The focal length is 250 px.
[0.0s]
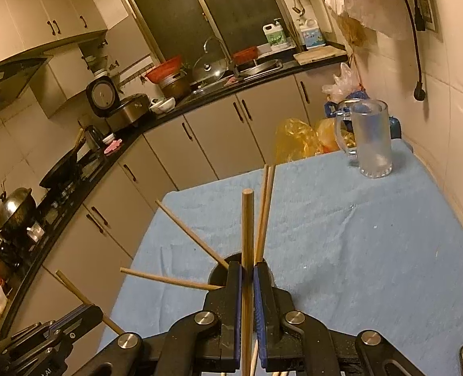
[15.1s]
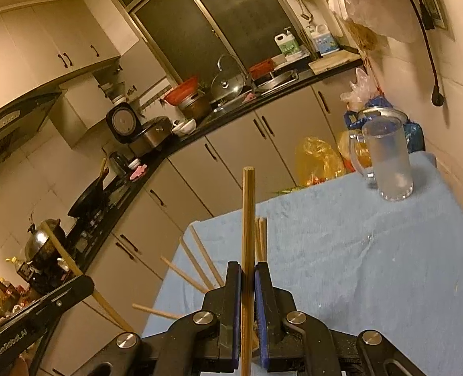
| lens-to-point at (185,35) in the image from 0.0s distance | 174.0 centimetres |
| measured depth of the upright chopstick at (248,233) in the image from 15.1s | 10.9 centimetres |
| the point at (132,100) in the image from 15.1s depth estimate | 203.6 centimetres |
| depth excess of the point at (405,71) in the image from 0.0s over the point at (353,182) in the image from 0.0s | 7.7 centimetres |
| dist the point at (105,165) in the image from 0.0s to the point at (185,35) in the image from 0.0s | 126.4 centimetres |
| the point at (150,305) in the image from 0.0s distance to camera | 43.0 centimetres |
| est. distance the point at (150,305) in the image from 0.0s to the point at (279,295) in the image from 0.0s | 42.7 centimetres |
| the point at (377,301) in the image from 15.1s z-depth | 28.8 centimetres |
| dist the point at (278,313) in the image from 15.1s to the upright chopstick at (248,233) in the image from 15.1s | 3.9 centimetres |
